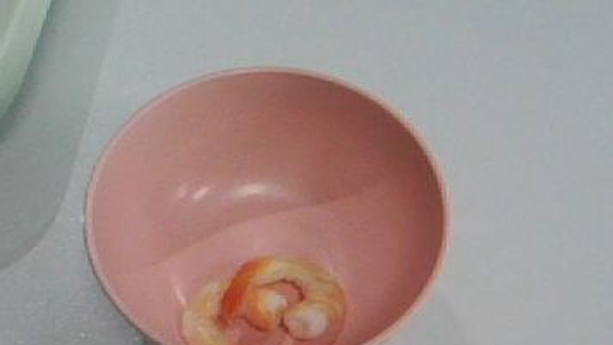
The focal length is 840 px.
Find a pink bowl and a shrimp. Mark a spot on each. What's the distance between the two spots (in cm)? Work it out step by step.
Pink bowl: at (246, 163), depth ≈ 36.1 cm
Shrimp: at (253, 299), depth ≈ 33.2 cm
Offset across the image ≈ 5.7 cm
Depth offset = 36.1 - 33.2 = 2.9 cm
Distance = √(offset across the image² + depth offset²) = √(5.7² + 2.9²) = 6.4 cm
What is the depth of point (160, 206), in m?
0.345
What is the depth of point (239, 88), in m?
0.343
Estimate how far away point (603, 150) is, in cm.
39.9
